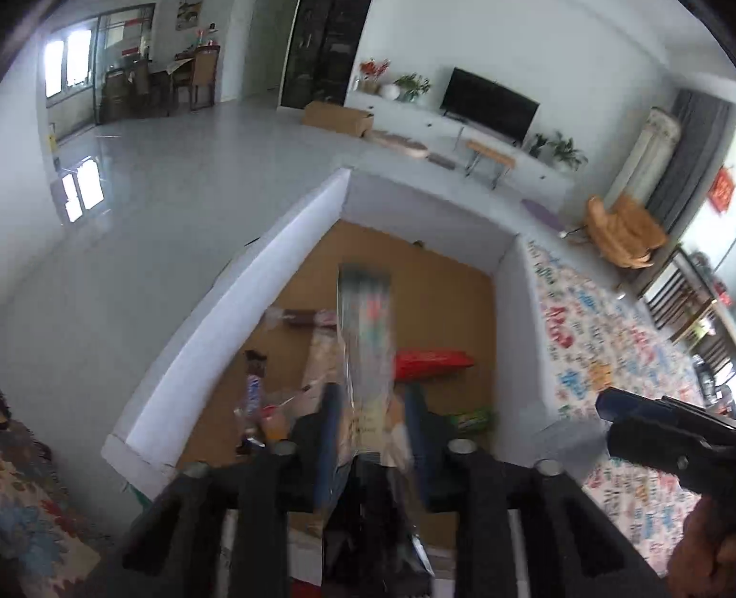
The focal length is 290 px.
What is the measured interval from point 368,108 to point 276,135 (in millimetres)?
960

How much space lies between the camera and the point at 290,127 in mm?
2409

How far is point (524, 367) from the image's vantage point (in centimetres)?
27.2

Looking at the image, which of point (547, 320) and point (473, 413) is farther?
point (547, 320)

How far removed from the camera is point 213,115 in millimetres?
2517

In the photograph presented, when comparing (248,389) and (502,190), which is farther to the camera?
(502,190)

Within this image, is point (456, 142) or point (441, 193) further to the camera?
point (456, 142)

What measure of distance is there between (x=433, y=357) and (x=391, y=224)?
0.247 meters

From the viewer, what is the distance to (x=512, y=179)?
239.9 centimetres

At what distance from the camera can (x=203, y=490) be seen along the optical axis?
0.058 metres

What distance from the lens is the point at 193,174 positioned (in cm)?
159.3

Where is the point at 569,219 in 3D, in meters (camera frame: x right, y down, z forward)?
(2.007, -0.832, 2.376)

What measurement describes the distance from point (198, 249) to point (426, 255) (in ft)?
3.682

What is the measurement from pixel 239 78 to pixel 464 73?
2661mm

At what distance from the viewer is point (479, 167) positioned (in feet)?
7.969

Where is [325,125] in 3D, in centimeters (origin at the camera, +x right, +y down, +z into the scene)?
(-40.1, -163.7, 240.2)

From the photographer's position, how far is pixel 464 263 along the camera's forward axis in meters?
0.476

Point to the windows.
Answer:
(72,67)

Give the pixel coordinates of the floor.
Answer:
[80,191]
